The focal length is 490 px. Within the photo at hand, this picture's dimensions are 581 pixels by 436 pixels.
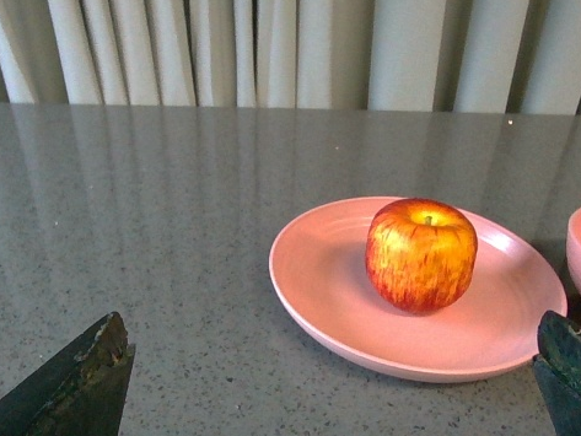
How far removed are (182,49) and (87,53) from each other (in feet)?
0.449

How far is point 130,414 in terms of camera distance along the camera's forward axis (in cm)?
25.7

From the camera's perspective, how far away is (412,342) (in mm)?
304

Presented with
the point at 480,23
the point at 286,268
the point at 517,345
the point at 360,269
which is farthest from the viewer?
the point at 480,23

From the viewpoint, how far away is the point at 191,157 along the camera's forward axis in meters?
0.560

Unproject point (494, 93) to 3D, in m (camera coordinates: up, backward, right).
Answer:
(0.179, -0.709, 0.294)

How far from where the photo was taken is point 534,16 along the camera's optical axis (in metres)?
0.670

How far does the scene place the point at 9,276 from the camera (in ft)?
1.173

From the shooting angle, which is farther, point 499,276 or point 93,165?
point 93,165

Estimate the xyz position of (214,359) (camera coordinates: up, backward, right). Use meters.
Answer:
(-0.084, -0.292, -0.046)

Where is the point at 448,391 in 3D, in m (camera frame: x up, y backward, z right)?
(-0.097, -0.276, 0.089)

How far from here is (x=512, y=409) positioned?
266mm

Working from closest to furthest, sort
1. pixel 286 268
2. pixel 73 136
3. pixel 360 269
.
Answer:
1. pixel 286 268
2. pixel 360 269
3. pixel 73 136

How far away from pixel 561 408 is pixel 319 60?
65.3 cm

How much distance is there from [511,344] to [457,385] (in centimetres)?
4.7

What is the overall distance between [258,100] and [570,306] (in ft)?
1.689

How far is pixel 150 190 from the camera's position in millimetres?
485

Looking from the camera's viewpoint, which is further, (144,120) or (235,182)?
(144,120)

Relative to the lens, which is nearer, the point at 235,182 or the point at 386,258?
the point at 386,258

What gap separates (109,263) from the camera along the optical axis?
376 millimetres

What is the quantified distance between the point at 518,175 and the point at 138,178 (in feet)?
1.346

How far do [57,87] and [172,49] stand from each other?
0.669 ft

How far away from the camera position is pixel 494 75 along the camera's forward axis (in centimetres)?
69.4
